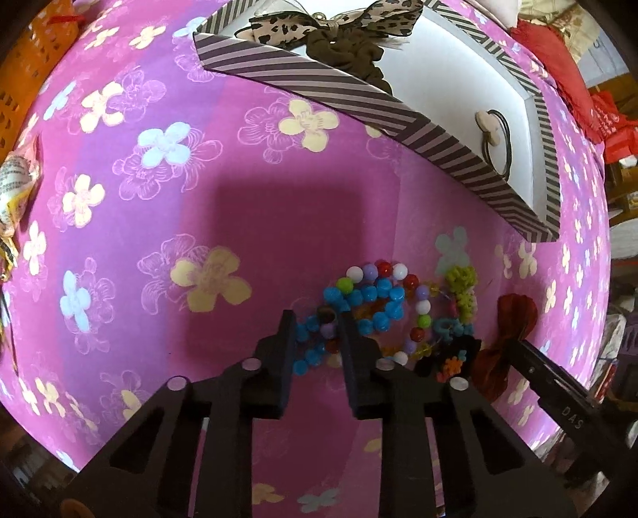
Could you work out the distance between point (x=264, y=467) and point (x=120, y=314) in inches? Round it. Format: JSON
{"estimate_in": 6}
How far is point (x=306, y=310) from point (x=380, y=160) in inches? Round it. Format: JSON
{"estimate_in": 4}
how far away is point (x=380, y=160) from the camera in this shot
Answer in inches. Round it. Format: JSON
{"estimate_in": 6}
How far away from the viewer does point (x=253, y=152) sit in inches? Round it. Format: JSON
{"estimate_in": 5}
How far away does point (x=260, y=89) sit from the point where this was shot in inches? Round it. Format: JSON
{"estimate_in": 5}
